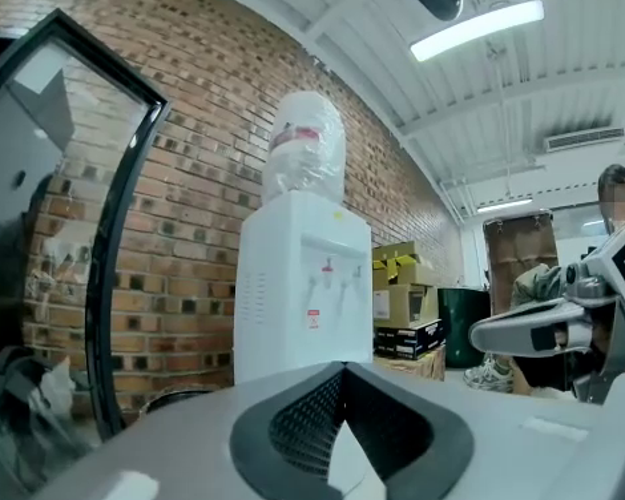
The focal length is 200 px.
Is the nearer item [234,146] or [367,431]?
[367,431]

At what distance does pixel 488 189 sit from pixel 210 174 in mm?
5183

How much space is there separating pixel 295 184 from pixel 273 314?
0.325m

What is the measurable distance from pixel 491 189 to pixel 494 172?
687 millimetres

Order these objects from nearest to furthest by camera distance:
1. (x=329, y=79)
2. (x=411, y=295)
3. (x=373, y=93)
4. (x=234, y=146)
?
(x=234, y=146) → (x=411, y=295) → (x=329, y=79) → (x=373, y=93)

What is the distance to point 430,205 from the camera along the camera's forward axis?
2688 millimetres

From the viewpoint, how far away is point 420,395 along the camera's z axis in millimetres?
61

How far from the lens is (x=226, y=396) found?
7.0 cm

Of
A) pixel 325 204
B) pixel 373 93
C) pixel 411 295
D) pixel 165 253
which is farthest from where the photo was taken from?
pixel 373 93

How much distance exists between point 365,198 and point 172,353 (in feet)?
4.551

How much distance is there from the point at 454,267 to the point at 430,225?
154.2cm

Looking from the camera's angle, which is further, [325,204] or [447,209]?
[447,209]

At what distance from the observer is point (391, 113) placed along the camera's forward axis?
7.548 feet

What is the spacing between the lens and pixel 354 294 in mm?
536

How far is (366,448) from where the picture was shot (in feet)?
0.237

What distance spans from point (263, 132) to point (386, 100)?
7.268ft

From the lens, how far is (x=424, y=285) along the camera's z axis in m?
1.018

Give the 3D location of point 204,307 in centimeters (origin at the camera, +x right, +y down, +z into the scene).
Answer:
(-36.6, 18.8, 62.8)

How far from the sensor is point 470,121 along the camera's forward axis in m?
2.177

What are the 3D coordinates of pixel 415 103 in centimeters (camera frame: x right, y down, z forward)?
(130.7, -201.1, 215.5)

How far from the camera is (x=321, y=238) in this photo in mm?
445

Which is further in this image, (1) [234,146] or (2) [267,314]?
(1) [234,146]

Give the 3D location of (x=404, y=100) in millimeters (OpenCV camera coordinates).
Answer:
(1145, -2005, 2145)
